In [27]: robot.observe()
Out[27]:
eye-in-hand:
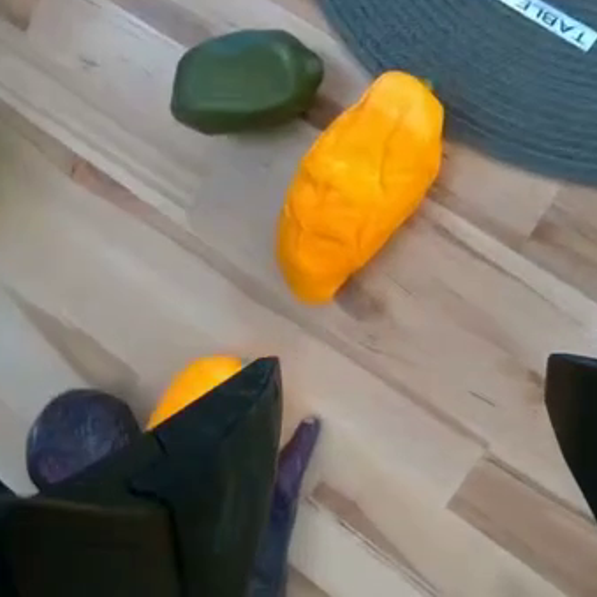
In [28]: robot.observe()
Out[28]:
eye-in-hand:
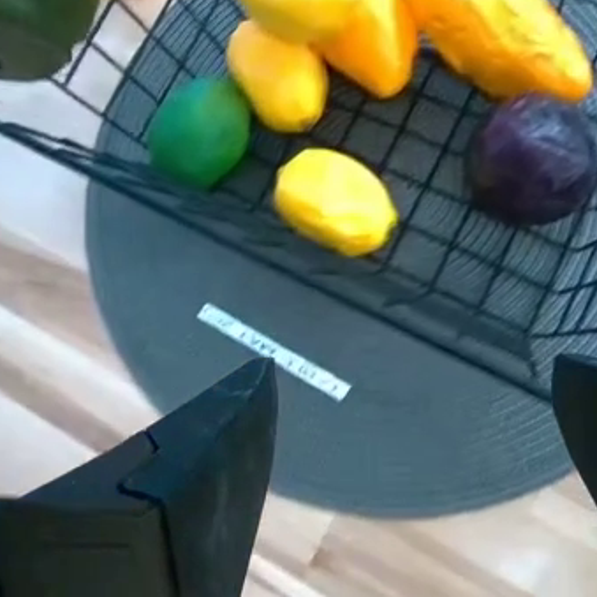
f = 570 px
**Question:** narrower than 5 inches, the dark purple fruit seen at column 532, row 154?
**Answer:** Yep.

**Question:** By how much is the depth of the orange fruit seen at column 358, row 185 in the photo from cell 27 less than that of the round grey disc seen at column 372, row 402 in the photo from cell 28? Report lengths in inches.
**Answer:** 2.4 inches.

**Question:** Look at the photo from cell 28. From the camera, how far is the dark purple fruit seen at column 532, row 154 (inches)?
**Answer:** Roughly 10.5 inches.

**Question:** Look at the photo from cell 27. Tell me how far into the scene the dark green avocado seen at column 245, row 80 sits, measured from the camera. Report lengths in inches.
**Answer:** Roughly 10.5 inches.

